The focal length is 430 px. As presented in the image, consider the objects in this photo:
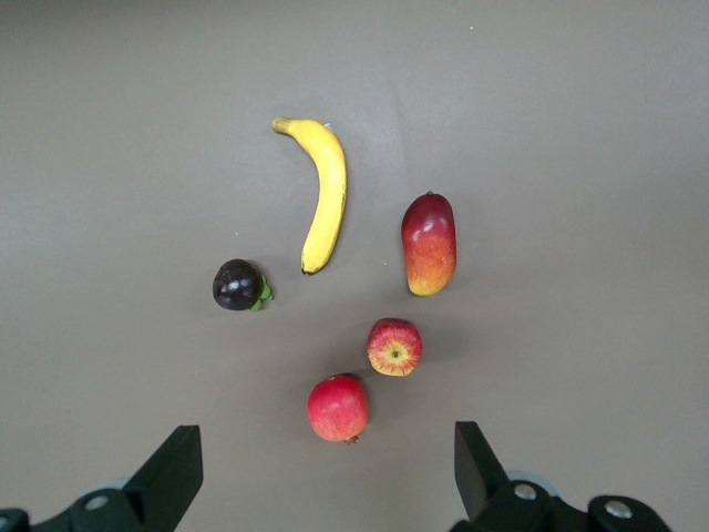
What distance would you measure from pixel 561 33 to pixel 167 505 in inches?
23.27

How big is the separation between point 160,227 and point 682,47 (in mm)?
669

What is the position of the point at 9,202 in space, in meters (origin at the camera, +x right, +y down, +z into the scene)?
(-0.450, -0.089, 0.550)

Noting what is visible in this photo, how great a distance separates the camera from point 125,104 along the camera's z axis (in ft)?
1.729

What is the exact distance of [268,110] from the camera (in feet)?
1.719

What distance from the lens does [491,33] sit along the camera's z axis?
1.650ft

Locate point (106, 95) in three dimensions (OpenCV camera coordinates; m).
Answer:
(-0.310, -0.216, 0.526)

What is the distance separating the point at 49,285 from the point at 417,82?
0.543 metres

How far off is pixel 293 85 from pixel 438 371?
0.406 meters

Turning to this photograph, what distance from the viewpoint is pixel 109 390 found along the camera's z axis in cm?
58.7

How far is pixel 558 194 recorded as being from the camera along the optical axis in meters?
0.528

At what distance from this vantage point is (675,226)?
530 millimetres

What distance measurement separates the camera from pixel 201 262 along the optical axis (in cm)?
55.6

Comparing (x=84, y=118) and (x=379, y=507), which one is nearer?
(x=84, y=118)

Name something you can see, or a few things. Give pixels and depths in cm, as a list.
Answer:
- pomegranate (338,406): 51.3 cm

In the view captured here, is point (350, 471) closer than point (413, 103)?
No

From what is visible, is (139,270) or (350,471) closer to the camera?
(139,270)

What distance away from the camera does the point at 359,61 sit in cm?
51.2
